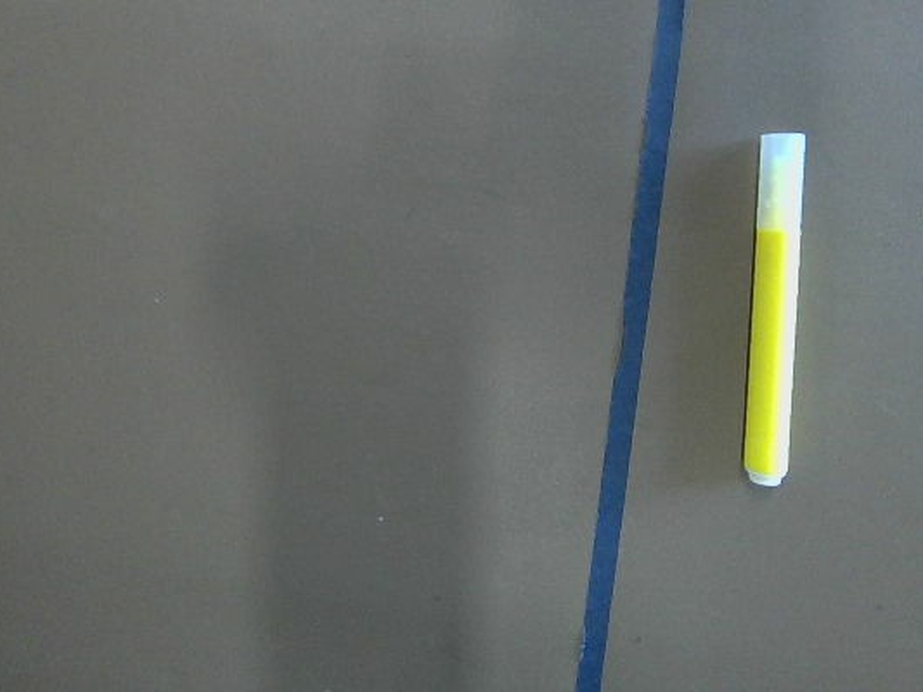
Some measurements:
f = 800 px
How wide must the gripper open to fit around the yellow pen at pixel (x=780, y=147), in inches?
0.6 in
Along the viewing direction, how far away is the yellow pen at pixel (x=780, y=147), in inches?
11.6 in
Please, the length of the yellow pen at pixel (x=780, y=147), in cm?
13.3 cm
